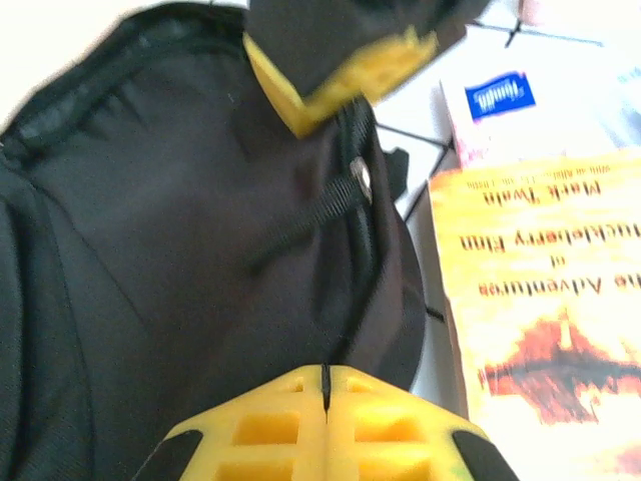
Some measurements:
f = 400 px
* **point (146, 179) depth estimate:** 23 cm
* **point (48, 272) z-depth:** 23 cm
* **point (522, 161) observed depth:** 20 cm
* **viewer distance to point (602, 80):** 22 cm
